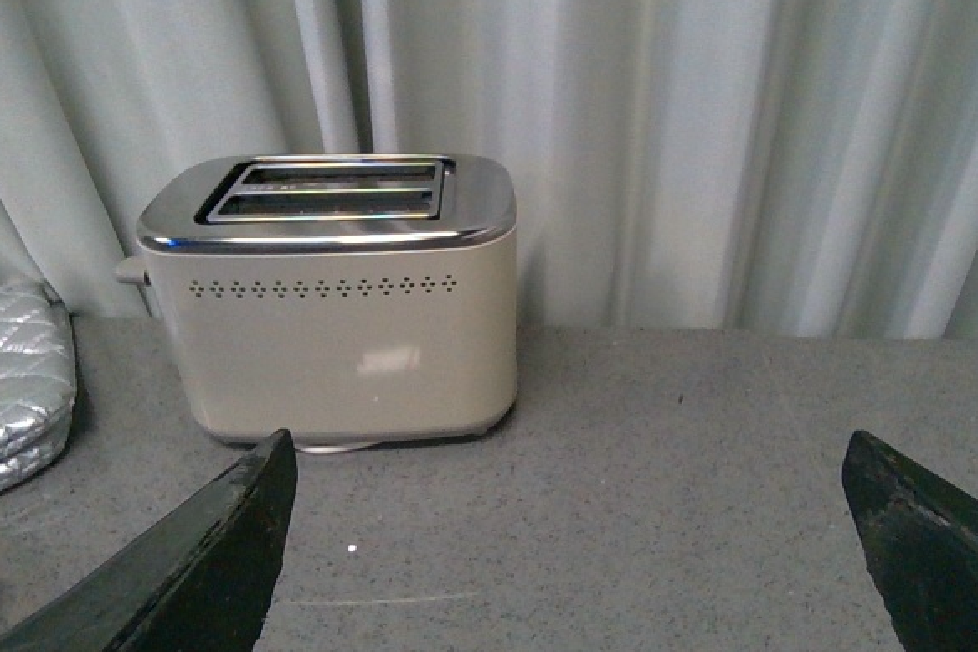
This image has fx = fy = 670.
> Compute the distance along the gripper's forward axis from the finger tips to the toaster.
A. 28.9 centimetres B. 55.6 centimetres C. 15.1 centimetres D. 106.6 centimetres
A. 28.9 centimetres
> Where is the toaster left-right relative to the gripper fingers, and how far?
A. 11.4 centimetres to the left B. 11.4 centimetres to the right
A. 11.4 centimetres to the left
